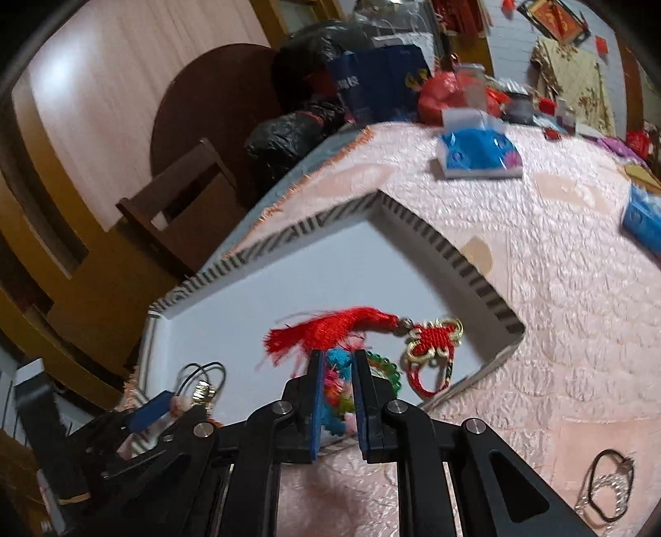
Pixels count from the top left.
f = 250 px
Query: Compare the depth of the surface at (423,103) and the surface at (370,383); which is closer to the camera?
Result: the surface at (370,383)
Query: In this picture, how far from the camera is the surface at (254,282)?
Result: about 286 mm
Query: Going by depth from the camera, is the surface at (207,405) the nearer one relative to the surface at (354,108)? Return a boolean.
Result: true
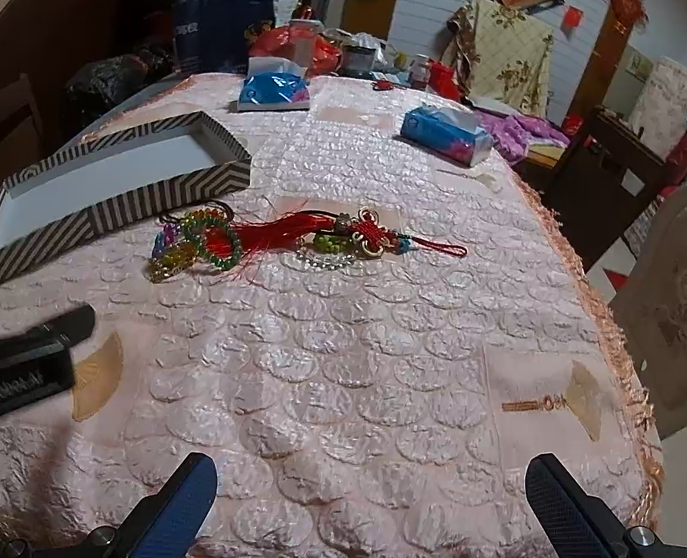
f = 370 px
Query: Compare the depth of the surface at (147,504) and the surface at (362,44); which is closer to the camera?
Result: the surface at (147,504)
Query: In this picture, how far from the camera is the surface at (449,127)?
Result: about 537 mm
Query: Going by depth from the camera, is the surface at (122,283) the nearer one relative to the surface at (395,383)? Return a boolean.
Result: false
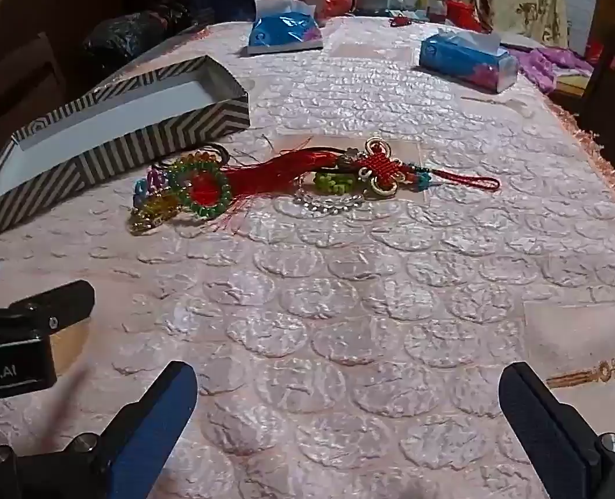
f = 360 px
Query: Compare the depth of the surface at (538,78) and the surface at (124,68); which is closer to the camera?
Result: the surface at (124,68)
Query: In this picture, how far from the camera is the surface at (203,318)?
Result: about 195 mm
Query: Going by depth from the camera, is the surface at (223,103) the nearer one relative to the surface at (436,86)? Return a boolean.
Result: true
